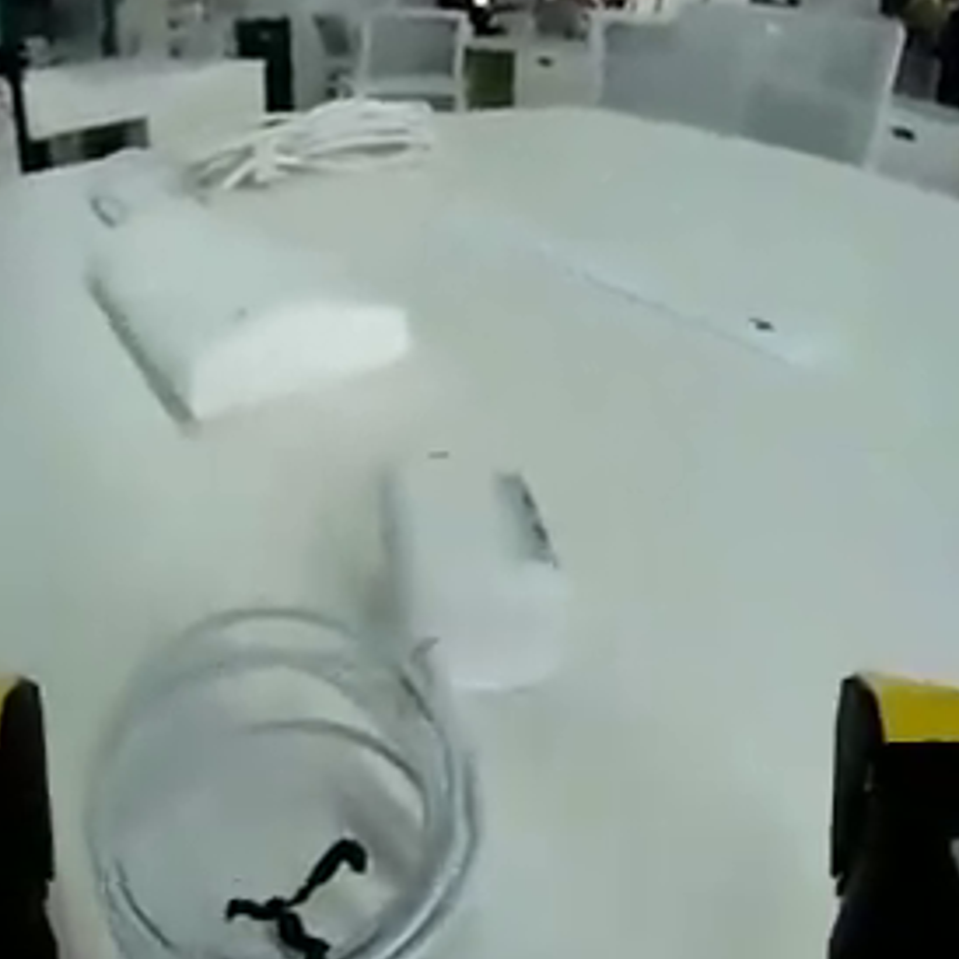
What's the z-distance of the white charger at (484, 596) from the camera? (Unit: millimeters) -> 142 millimeters
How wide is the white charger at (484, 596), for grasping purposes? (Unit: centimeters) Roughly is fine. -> 3 centimeters
